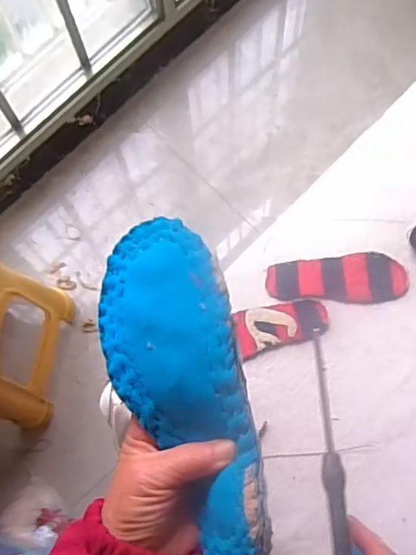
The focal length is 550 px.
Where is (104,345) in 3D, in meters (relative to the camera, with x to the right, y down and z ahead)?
(-0.067, 0.046, 0.350)

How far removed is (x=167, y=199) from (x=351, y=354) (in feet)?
2.535

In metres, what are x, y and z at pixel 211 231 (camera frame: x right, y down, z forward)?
(0.008, -0.090, 1.333)

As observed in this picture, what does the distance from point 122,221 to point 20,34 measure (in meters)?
0.514

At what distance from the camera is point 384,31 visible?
5.117 feet

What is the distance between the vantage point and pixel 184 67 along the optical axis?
159.2 centimetres

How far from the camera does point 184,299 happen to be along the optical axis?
34.6 centimetres

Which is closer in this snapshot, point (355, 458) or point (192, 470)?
point (192, 470)

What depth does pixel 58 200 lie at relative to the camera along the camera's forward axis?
149.3 centimetres

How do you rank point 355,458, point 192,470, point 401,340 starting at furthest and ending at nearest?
1. point 401,340
2. point 355,458
3. point 192,470

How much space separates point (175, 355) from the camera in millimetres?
330

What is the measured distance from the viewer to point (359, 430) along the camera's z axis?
2.682ft

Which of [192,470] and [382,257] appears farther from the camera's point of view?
[382,257]

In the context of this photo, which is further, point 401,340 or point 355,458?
point 401,340

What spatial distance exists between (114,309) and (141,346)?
34 mm

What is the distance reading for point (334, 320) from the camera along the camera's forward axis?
2.955 ft

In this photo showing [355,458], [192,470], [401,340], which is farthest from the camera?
[401,340]

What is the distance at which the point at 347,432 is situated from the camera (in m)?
0.805

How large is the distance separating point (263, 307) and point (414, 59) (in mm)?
972

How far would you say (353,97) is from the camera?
1.559 m

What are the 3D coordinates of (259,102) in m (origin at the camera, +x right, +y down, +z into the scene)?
(0.193, -0.626, 2.306)

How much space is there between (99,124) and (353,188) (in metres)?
0.733

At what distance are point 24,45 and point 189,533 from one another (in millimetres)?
1531
